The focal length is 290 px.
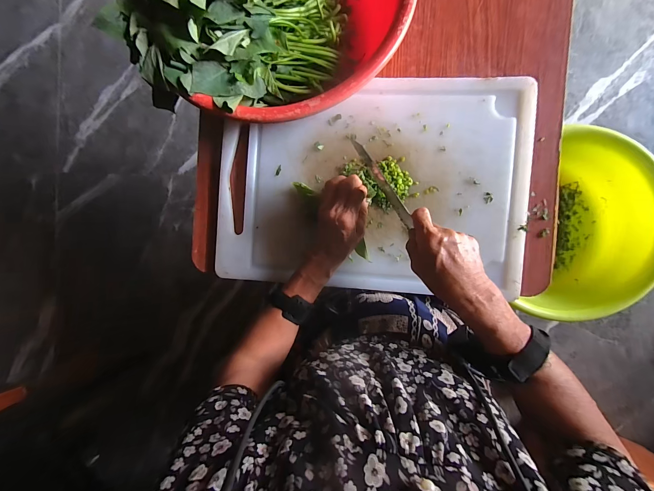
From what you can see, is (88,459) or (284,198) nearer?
(284,198)

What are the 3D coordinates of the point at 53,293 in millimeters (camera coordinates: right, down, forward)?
(-866, 152, 911)

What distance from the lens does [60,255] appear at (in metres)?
0.895

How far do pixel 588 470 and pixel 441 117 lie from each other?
441mm

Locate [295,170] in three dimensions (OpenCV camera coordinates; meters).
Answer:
(-0.051, -0.120, 0.461)

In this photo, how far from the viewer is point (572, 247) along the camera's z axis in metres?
0.642

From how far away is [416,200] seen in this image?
445 millimetres

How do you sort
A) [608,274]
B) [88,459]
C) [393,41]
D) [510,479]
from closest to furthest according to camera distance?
1. [510,479]
2. [393,41]
3. [608,274]
4. [88,459]

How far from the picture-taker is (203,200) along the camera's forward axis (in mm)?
485

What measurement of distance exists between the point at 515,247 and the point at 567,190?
0.339 m

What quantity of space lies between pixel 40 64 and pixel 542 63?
1.340 m

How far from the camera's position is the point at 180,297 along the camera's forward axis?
96.5 cm

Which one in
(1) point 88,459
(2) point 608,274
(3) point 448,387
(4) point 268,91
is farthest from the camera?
(1) point 88,459

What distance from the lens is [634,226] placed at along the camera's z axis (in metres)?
0.575

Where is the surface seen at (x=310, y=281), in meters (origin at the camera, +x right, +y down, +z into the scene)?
(-0.024, 0.051, 0.409)

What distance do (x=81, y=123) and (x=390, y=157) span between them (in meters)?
1.006

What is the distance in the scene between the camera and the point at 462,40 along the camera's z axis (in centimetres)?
44.4

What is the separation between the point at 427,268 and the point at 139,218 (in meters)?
0.940

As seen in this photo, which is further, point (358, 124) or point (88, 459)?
point (88, 459)

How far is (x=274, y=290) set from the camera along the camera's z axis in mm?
417

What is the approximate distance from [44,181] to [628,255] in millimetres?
1532

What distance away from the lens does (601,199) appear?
1.997ft

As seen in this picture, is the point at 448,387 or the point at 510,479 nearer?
the point at 510,479
